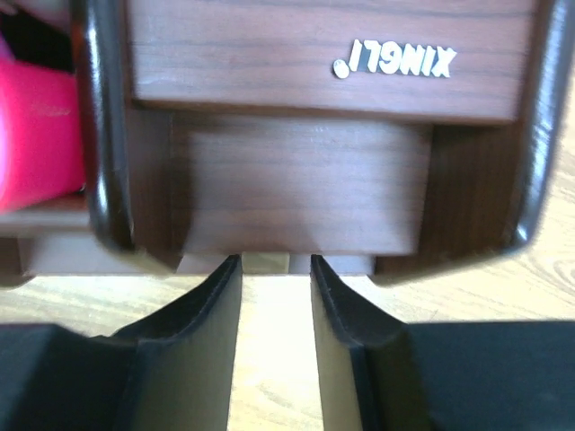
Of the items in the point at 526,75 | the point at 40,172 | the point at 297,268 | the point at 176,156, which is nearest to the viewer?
the point at 40,172

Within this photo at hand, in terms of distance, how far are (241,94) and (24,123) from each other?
0.041 metres

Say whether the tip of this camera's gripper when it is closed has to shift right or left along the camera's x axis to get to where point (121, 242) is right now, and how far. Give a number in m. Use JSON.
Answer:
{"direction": "left", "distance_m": 0.033}

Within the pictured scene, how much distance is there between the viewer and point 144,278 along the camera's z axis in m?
0.211

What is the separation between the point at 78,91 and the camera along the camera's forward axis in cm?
7.1

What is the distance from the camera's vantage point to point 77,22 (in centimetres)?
6.8

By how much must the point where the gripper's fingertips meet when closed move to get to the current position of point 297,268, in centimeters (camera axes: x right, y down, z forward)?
(1.0, 0.6, 2.5)

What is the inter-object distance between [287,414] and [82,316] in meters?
0.147

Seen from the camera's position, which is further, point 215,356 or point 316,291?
point 316,291

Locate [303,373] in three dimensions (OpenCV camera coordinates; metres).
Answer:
(0.009, 0.105, 0.236)

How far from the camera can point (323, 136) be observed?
0.121m

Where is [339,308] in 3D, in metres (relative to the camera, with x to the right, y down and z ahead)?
(0.012, 0.023, 0.089)

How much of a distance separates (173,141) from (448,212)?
0.093m

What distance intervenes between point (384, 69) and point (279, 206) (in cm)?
6.0

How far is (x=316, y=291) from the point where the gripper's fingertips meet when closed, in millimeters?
36

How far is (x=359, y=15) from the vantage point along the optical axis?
0.078 m

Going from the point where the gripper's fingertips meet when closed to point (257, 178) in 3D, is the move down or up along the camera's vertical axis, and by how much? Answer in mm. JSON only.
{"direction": "up", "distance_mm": 33}

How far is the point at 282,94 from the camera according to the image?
0.080 m

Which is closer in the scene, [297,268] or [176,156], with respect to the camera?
[176,156]

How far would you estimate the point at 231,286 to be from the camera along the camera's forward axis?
12.1cm

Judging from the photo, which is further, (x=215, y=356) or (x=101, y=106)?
(x=215, y=356)

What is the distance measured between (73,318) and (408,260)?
195 millimetres

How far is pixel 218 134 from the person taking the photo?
11.7 centimetres

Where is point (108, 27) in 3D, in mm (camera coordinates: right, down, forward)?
(-36, -38, 69)

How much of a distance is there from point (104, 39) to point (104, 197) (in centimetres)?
3.2

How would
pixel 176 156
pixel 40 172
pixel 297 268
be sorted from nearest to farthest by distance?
pixel 40 172
pixel 176 156
pixel 297 268

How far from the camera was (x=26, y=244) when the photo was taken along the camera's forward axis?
0.155 metres
